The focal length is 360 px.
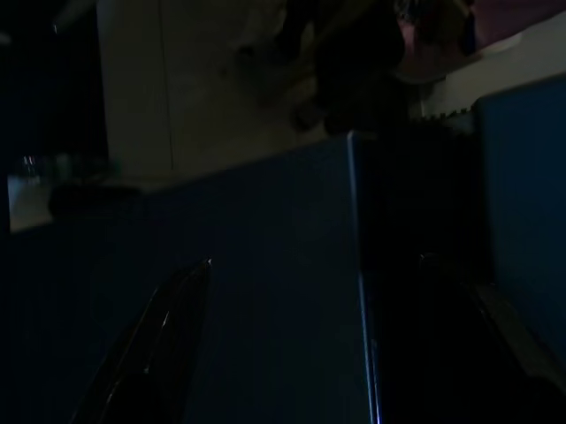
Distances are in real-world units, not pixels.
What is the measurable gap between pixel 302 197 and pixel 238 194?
4.3 cm

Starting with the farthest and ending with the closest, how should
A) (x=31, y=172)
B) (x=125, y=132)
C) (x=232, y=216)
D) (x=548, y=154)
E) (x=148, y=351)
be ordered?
(x=125, y=132)
(x=31, y=172)
(x=232, y=216)
(x=548, y=154)
(x=148, y=351)

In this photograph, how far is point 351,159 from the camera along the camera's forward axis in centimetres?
14.6

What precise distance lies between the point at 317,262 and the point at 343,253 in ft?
0.047

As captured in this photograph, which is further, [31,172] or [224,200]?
[31,172]

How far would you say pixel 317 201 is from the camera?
15.6 centimetres

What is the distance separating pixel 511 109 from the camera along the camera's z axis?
0.344 ft

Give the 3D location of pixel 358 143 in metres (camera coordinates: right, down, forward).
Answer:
(0.032, -0.026, 0.148)

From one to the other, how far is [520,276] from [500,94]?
5.5 centimetres

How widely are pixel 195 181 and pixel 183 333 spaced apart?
0.467ft

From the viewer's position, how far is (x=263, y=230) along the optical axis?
0.577 feet

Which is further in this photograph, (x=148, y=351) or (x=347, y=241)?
(x=347, y=241)

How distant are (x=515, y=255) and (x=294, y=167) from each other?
0.093m

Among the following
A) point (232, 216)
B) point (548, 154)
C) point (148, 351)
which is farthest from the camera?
point (232, 216)

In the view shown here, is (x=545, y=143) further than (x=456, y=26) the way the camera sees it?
No

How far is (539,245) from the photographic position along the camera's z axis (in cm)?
9.8

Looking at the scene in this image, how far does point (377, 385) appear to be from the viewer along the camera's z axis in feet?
0.463

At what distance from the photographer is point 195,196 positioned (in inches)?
8.51

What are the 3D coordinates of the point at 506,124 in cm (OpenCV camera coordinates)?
(6.8, -2.5, 10.6)

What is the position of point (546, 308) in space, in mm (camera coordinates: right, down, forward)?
(71, 27, 94)

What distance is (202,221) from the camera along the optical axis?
209 millimetres

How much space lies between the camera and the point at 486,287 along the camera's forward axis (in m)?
0.081
